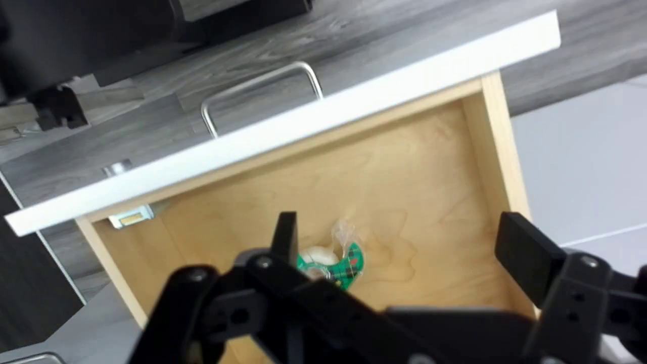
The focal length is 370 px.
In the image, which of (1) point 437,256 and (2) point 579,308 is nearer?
(2) point 579,308

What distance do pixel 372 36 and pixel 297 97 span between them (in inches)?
10.08

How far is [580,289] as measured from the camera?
94mm

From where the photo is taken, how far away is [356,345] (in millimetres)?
76

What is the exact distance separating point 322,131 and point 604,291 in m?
0.190

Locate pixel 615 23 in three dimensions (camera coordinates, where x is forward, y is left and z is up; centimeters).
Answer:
(89.9, -70.0, 38.6)

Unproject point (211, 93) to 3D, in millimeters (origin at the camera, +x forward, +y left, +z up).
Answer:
(1078, 334, 258)

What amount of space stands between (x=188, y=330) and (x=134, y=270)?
1.017 feet

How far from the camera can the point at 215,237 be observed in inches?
15.76

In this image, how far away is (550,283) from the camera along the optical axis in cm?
12.4

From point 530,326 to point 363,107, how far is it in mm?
179

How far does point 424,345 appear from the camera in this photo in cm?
7.5

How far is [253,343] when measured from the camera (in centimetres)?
46.2

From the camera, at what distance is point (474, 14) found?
923 mm

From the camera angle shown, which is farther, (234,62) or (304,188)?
(234,62)

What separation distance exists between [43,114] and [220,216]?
0.679 ft

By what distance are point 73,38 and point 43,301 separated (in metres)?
1.650

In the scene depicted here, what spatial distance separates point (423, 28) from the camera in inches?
37.28

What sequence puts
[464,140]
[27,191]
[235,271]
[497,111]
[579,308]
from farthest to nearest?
[27,191], [464,140], [497,111], [235,271], [579,308]

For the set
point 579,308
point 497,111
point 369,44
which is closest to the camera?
point 579,308

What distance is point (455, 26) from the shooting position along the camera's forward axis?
937 millimetres

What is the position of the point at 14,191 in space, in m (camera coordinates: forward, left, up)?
(1.317, 1.105, -0.031)

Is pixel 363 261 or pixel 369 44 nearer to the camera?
pixel 363 261
